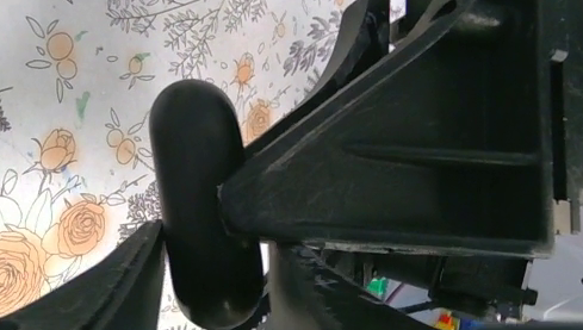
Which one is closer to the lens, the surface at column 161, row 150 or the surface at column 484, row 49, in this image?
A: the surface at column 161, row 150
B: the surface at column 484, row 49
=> A
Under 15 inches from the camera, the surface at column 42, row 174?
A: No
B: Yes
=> B
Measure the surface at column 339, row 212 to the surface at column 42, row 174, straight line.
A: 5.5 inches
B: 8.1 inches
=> A
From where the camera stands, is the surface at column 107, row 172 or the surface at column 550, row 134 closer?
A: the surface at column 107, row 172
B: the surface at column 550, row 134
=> B
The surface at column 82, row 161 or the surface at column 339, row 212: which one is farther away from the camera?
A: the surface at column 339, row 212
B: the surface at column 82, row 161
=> B
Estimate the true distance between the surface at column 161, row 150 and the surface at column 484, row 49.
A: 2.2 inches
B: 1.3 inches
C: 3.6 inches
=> C
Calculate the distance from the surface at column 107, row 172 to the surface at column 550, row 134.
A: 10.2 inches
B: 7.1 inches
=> B
